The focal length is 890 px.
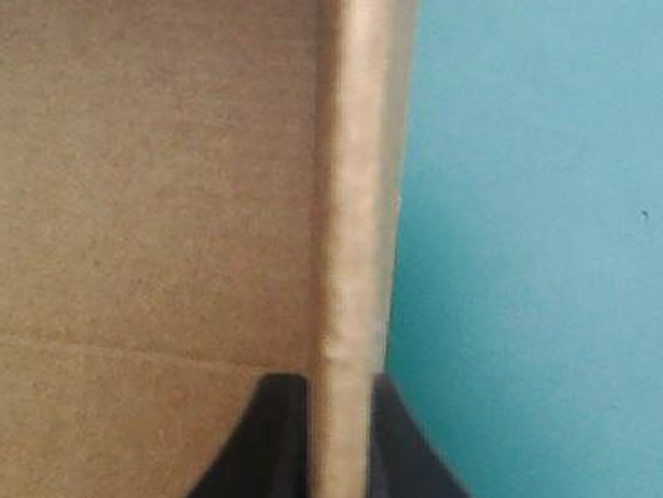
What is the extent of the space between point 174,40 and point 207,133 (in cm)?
1.7

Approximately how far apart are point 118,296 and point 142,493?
4.0cm

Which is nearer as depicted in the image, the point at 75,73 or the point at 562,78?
the point at 75,73

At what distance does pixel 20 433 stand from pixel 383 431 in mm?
99

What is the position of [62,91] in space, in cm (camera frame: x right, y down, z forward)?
(-4.9, -2.9, 16.1)

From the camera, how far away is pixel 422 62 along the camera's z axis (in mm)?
323

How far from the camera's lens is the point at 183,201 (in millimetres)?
164

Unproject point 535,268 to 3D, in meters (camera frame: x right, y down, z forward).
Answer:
(0.069, 0.007, 0.306)

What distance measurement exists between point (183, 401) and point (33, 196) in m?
0.05

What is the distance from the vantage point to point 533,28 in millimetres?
318

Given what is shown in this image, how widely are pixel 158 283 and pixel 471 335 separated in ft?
0.53

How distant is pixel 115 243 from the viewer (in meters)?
0.17

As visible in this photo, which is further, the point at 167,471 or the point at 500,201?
the point at 500,201

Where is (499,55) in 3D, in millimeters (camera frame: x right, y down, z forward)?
(60, -69, 318)

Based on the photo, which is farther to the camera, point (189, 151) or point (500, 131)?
point (500, 131)

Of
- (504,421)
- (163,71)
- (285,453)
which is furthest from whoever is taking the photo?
(504,421)

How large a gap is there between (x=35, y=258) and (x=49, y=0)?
48 mm

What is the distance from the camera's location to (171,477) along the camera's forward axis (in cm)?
17.7

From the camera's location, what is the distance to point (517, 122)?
0.31m

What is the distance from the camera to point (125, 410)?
0.17m

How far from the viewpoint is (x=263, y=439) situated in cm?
9.9

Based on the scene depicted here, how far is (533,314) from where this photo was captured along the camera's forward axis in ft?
1.00

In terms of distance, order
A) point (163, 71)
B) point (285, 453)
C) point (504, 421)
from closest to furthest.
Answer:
point (285, 453), point (163, 71), point (504, 421)
